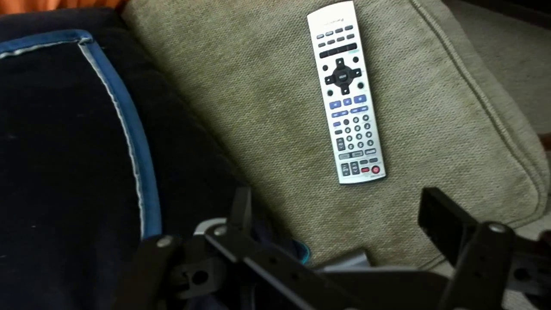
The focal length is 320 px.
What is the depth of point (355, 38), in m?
0.330
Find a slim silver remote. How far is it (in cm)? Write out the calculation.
Position in the image: (347, 96)
Edge pixels: (322, 98), (369, 89)
Size in the image = √((369 - 322)² + (98 - 89)²) = 48 px
Actual size ≈ 5.0 cm
Depth = focal length × actual size / size in the image = 320 × 5.0 / 48 = 33.3 cm
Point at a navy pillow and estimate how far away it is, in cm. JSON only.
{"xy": [64, 142], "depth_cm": 24.5}
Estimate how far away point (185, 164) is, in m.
0.294
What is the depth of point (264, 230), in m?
0.329
